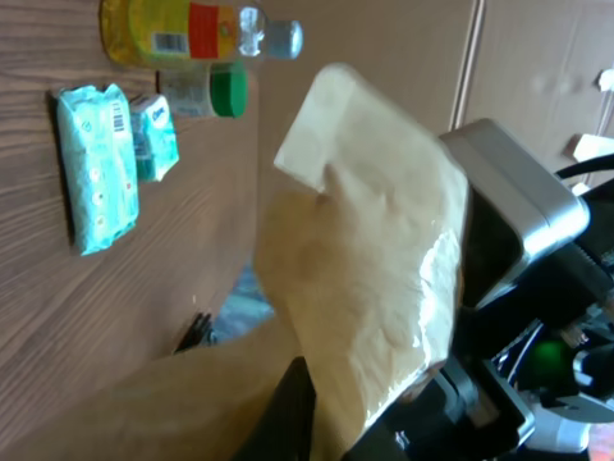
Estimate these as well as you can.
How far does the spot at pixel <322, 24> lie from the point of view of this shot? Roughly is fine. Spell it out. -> eighty-three centimetres
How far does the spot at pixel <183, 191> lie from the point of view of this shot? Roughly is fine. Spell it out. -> fifty-six centimetres
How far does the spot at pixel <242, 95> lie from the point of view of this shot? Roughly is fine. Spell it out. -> forty-eight centimetres
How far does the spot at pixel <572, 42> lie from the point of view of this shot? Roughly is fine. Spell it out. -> eighty-two centimetres
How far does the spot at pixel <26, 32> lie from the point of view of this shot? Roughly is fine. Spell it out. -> twenty-seven centimetres
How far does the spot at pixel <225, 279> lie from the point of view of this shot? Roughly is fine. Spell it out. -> seventy-nine centimetres
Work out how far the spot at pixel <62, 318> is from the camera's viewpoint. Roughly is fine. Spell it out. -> thirty-four centimetres
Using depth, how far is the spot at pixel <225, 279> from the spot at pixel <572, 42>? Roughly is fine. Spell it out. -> eighty-four centimetres
